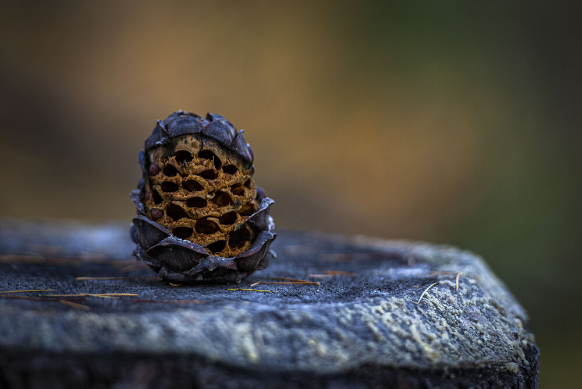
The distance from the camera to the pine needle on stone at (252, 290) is 271 mm.
